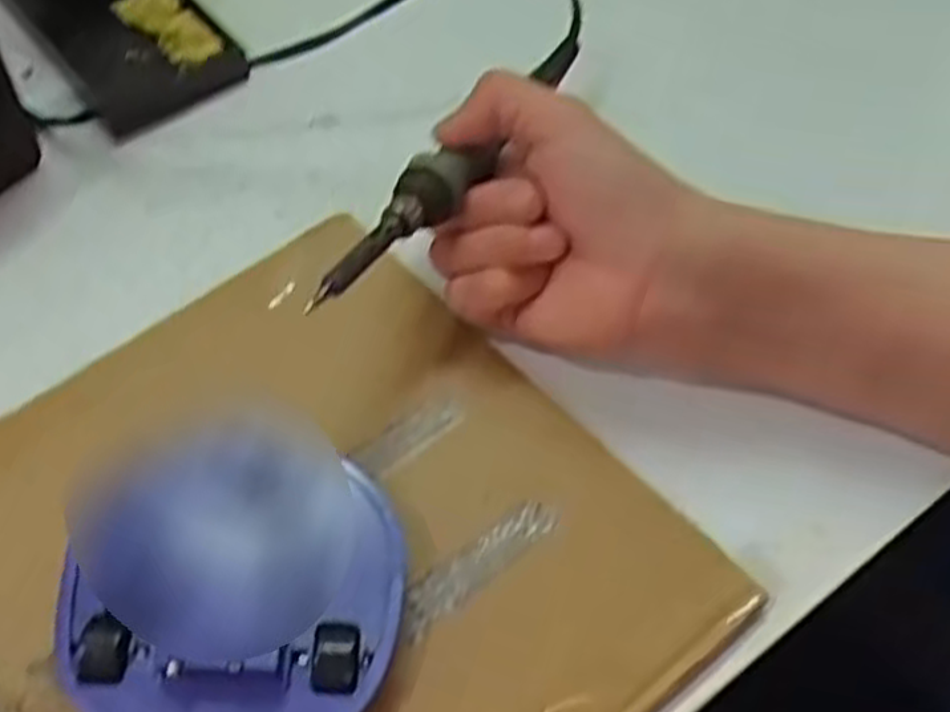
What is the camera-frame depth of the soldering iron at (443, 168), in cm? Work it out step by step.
Edge pixels: (569, 36), (326, 301)
Actual size parallel to the image plane ~ 13.6 cm
Size in the image = sqrt((569 - 326)**2 + (301 - 36)**2) = 360 px
Focal length ~ 970 px
Distance = focal length * actual size / size in the image = 970 * 13.6 / 360 = 36.6 cm
